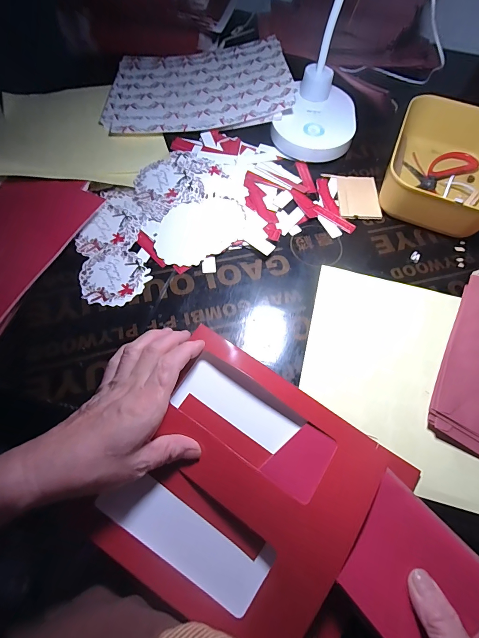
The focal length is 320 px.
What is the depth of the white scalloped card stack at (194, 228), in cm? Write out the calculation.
Edges: (156, 252), (241, 206)
Actual span ≈ 11.5 cm
Span in pixels = √((241 - 156)² + (252 - 206)²) = 97 px
Depth = focal length · actual span / span in pixels = 320 · 11.5 / 97 = 37.9 cm
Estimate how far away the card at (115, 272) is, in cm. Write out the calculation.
Edges: (78, 277), (152, 277)
Actual span ≈ 8.1 cm
Span in pixels = 152 - 78 = 74 px
Depth = focal length · actual span / span in pixels = 320 · 8.1 / 74 = 35.0 cm
